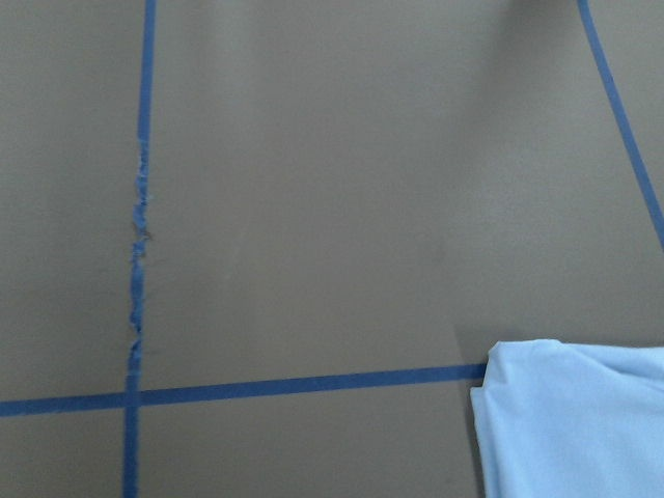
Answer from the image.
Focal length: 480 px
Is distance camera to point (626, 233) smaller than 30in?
yes

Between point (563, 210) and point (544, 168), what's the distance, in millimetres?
41mm

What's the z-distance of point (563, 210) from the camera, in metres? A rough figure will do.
0.40m

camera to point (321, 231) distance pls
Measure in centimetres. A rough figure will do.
40cm

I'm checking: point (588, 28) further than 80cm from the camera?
no

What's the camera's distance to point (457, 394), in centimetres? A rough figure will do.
35cm

